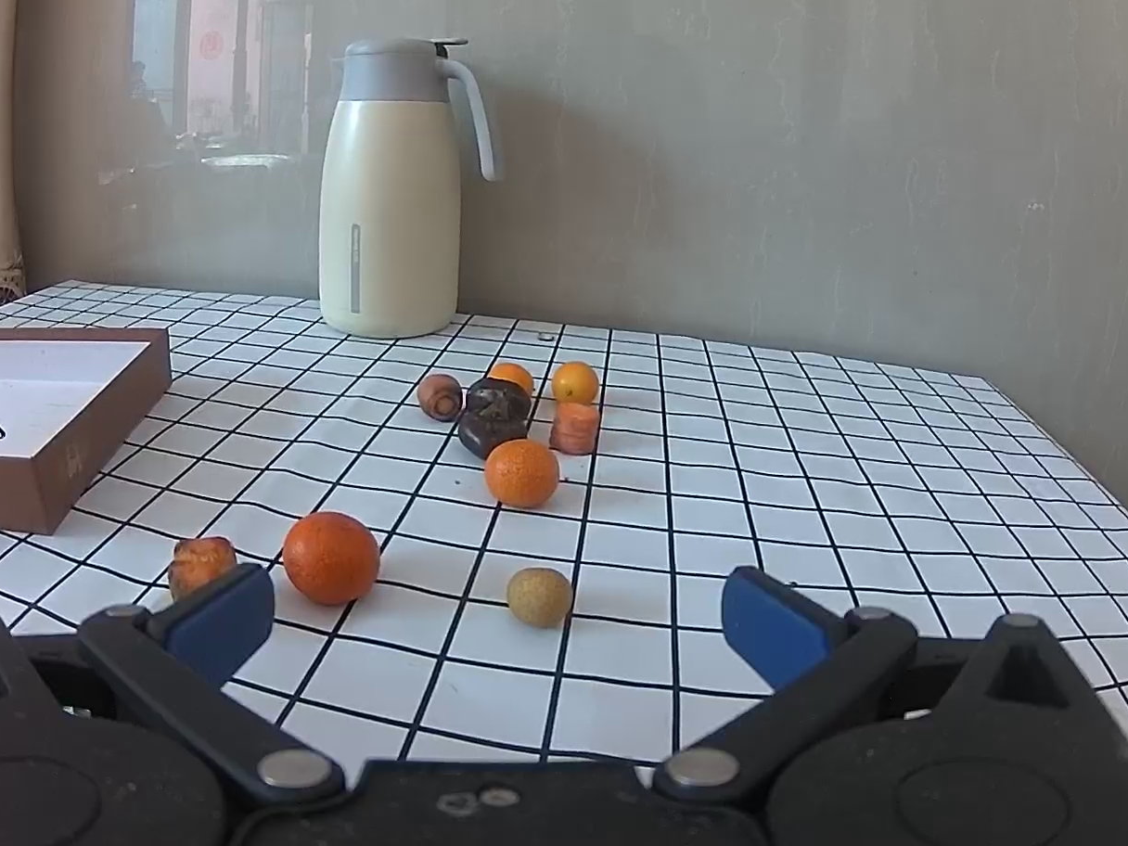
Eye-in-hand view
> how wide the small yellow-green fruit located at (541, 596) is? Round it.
Looks like 3 cm.
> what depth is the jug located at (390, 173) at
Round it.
Approximately 57 cm.
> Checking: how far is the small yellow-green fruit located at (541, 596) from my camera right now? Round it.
It's roughly 28 cm from the lens.
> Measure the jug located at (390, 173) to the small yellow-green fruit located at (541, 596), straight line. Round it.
Roughly 42 cm in a straight line.
